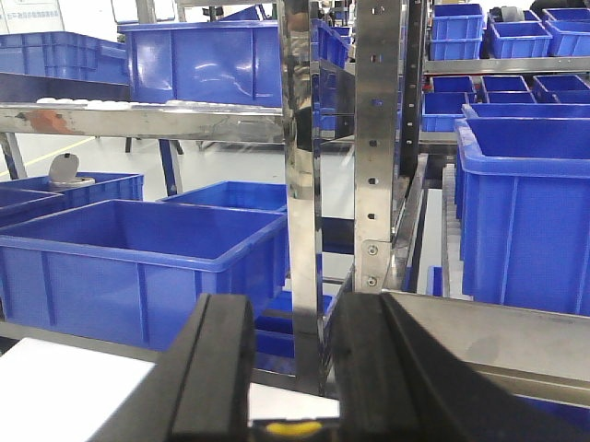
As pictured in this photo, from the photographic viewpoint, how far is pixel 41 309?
2.635 feet

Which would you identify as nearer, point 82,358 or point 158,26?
point 82,358

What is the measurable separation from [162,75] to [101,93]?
0.204 meters

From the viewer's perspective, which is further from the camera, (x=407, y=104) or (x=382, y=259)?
(x=407, y=104)

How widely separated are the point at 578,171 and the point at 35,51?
1.193 metres

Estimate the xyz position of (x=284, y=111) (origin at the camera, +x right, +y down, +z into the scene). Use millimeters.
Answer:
(-11, -115, 544)

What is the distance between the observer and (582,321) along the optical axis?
0.442m

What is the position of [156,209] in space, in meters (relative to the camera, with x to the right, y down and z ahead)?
(-0.319, 0.004, 1.064)

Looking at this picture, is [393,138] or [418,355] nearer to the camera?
[418,355]

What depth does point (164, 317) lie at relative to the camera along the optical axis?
2.379 ft

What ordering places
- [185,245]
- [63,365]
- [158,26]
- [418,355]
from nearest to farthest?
[418,355] → [63,365] → [158,26] → [185,245]

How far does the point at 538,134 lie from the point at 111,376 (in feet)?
2.591

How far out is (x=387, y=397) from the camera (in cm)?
8.9

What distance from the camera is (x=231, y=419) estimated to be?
81mm

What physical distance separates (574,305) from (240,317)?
0.452 metres

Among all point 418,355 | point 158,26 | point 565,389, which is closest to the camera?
point 418,355

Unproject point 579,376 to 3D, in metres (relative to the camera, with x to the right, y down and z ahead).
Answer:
(0.285, 0.168, 0.458)

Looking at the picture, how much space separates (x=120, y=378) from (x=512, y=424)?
0.655 meters

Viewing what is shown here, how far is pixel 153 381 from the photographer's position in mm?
88

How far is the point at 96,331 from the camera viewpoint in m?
0.777

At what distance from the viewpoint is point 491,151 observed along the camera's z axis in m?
0.828

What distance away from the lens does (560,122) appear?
79.3 centimetres

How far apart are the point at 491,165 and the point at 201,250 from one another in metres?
0.747
